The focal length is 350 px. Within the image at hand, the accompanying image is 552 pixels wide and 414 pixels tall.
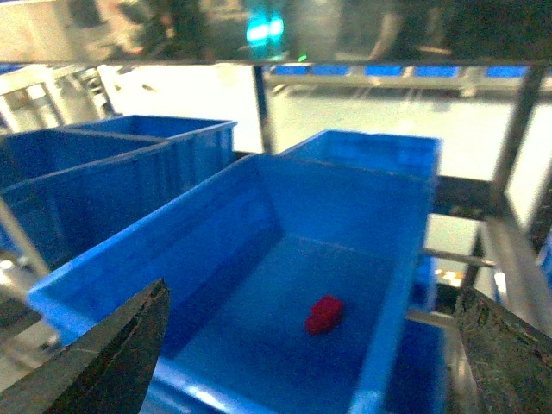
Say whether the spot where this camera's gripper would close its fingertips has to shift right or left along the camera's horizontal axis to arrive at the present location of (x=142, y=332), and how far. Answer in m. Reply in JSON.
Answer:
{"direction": "left", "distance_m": 0.042}

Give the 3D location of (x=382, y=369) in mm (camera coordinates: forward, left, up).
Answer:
(248, -74, -110)

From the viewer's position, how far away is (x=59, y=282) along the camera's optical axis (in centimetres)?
34.4

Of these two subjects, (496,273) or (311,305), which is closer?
(311,305)

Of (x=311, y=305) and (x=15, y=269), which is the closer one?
(x=311, y=305)

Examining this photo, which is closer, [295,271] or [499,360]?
[499,360]

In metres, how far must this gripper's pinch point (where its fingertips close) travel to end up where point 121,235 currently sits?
0.364

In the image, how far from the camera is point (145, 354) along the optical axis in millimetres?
85

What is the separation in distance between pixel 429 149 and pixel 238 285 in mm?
647

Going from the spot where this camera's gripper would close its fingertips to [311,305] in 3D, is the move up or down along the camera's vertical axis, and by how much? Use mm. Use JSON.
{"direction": "down", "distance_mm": 115}

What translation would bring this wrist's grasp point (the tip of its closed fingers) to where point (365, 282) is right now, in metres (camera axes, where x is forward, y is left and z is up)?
(0.470, -0.132, -0.086)

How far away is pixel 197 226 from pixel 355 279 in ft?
0.895

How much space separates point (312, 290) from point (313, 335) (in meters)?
0.091

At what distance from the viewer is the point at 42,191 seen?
59.4 centimetres

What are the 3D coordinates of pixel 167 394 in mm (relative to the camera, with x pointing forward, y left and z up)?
(254, 82, -131)

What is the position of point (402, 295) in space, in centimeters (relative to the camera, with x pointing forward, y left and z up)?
(31.4, -11.2, -7.2)

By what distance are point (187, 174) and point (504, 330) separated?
96.1cm

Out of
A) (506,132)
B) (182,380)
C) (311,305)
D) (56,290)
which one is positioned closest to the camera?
(182,380)

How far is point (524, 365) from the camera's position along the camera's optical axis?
0.245ft

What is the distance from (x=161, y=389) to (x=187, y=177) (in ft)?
2.563

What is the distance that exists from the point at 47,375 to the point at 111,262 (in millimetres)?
363

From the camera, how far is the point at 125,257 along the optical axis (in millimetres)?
411

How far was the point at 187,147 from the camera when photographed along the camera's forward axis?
95.2cm

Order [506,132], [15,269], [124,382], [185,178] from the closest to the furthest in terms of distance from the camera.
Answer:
[124,382]
[15,269]
[506,132]
[185,178]

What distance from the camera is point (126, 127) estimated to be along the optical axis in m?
1.272

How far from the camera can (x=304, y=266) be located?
0.612 meters

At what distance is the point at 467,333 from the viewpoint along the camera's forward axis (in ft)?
0.308
